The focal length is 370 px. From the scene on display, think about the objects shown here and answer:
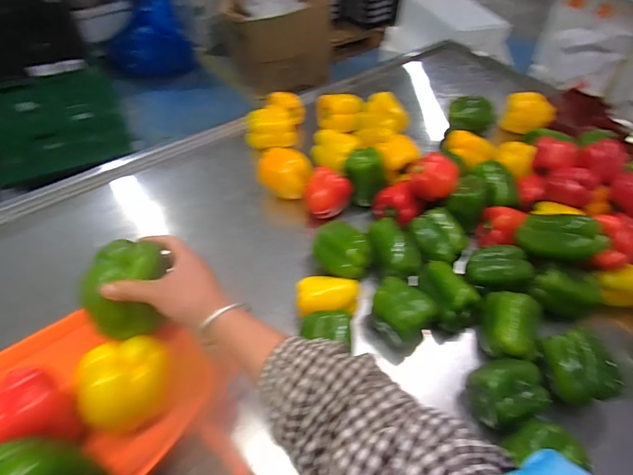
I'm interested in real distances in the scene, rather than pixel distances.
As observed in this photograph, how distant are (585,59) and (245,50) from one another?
6.093 ft

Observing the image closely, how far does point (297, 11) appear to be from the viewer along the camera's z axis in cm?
217.0

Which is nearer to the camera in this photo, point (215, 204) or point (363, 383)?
point (363, 383)

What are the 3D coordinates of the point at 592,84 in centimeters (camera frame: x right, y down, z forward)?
(86.8, -48.0, 106.8)

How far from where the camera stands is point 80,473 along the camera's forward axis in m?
0.322

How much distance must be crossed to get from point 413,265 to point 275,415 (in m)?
0.383

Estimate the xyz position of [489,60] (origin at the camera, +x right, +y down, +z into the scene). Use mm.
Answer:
(616, -628, 1244)

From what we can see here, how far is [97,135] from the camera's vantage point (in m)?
1.903

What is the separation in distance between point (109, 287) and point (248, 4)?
2308 millimetres

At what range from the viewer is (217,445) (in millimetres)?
437

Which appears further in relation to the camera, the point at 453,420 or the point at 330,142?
the point at 330,142

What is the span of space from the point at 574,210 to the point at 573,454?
0.413 metres

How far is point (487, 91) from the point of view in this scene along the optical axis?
128.4 cm

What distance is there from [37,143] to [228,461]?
1891mm

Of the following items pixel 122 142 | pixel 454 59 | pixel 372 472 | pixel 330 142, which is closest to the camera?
pixel 372 472

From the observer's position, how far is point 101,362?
0.369m

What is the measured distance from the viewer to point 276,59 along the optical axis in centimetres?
230.4

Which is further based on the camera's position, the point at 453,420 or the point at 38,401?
the point at 38,401

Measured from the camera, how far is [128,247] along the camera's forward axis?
1.366 feet

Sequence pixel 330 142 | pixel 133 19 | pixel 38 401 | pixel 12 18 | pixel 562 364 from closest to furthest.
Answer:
pixel 38 401
pixel 562 364
pixel 330 142
pixel 12 18
pixel 133 19

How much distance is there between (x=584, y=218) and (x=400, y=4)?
164.5 cm

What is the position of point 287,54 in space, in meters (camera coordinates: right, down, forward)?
(-0.170, -1.139, 2.306)

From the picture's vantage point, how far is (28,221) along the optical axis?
0.730 m
